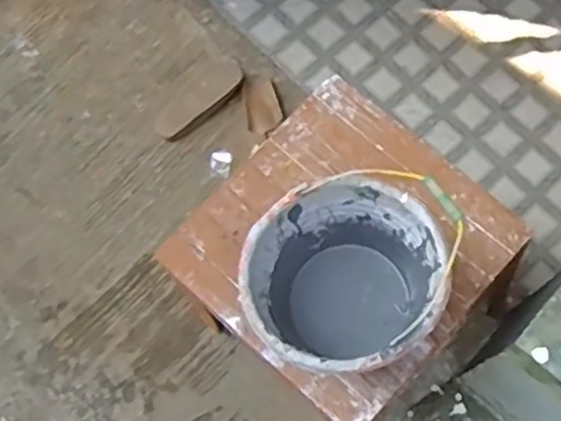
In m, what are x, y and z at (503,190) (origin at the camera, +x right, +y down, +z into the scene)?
(0.527, -0.048, 1.661)

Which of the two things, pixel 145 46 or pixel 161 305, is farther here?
pixel 145 46

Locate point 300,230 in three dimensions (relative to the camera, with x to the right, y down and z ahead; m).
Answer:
(0.030, 0.030, 1.080)

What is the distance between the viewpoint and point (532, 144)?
1.68 m

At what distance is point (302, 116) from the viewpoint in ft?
4.15

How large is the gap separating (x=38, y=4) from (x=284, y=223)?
1187 millimetres

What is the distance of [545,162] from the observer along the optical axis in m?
1.67

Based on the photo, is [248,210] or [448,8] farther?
[448,8]

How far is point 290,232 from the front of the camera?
41.90 inches

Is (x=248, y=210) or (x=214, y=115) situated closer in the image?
(x=248, y=210)

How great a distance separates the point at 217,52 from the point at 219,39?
3.7 cm

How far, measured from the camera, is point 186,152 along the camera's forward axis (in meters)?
1.75

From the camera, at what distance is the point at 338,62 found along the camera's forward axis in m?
1.81

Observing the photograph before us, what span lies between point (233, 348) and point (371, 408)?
562mm

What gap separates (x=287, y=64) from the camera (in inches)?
71.45

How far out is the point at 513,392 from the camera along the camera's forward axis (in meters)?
1.43

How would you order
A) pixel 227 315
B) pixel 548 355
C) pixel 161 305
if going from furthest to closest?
pixel 161 305 → pixel 227 315 → pixel 548 355

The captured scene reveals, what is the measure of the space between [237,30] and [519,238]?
3.218ft

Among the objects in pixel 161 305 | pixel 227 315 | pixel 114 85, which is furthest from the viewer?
pixel 114 85

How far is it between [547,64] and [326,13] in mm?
568

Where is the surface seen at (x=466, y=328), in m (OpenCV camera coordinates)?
(0.413, 0.263, 1.543)

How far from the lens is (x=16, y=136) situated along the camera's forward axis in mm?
1798

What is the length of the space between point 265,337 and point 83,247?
2.877 ft
